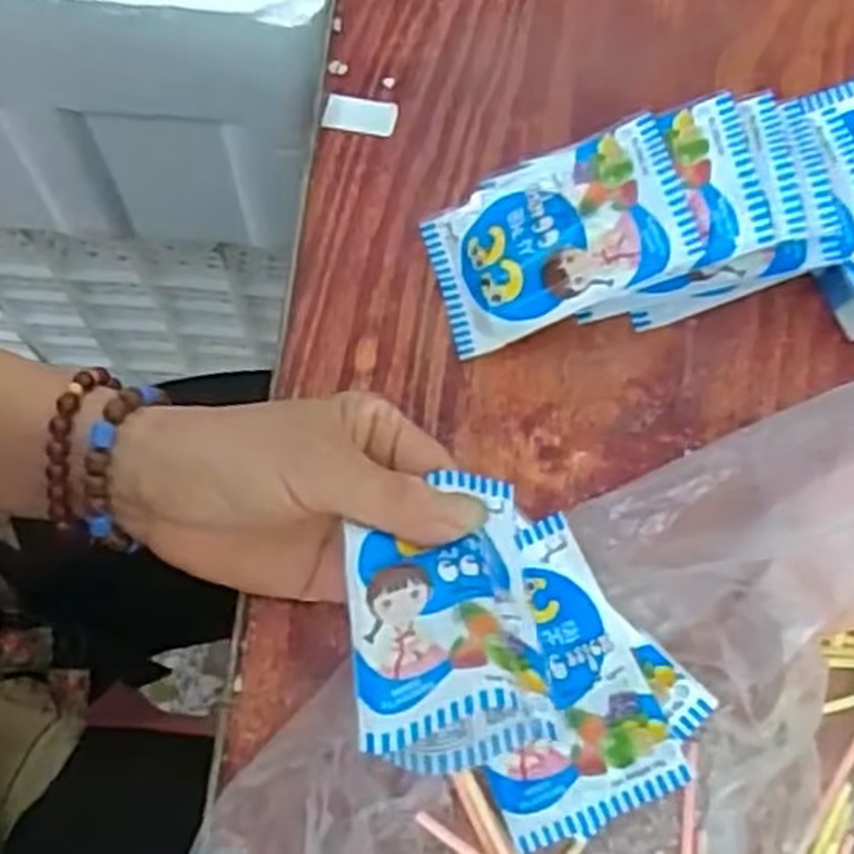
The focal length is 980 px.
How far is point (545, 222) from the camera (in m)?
0.398
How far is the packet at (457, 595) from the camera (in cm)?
30.1
